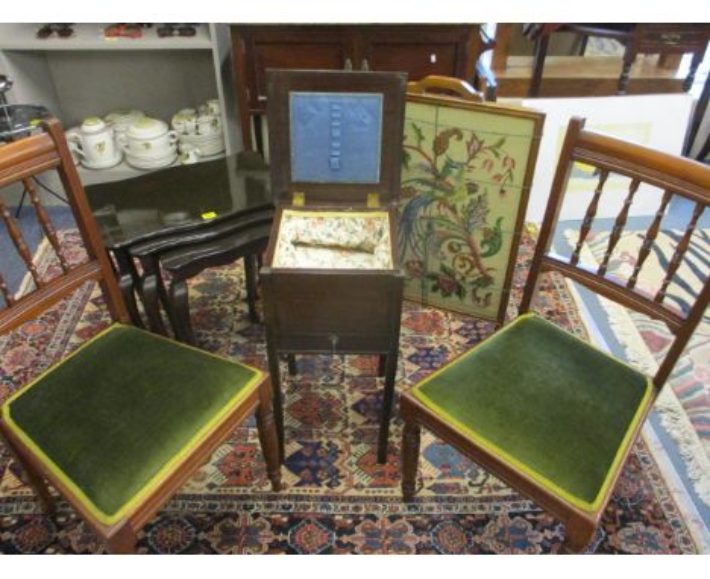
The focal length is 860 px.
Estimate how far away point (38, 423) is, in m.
1.83
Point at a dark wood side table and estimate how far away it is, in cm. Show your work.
Location: (175, 219)
Opposite edges: (114, 258), (263, 161)
Size in pixels = √((263 - 114)² + (258 - 161)²) = 178 px
Physical size ≈ 47.1 cm
Depth = focal length · physical size / size in pixels = 860 · 47.1 / 178 = 227.6 cm
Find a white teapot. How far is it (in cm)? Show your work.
Location: (94, 144)
Opposite edges: (81, 126), (113, 165)
Size in pixels = √((113 - 81)² + (165 - 126)²) = 50 px
Physical size ≈ 18.9 cm
Depth = focal length · physical size / size in pixels = 860 · 18.9 / 50 = 325.1 cm
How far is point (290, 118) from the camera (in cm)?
203.0
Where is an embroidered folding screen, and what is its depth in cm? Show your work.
Location: (463, 200)
Opposite edges: (457, 309), (472, 103)
Size in pixels = √((472 - 457)² + (309 - 103)²) = 207 px
Physical size ≈ 56.8 cm
Depth = focal length · physical size / size in pixels = 860 · 56.8 / 207 = 236.0 cm
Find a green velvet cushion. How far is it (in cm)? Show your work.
Location: (543, 406)
Opposite edges: (446, 367), (628, 440)
Size in pixels = √((628 - 446)² + (440 - 367)²) = 196 px
Physical size ≈ 42.9 cm
Depth = focal length · physical size / size in pixels = 860 · 42.9 / 196 = 188.2 cm
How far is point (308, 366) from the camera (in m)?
2.48
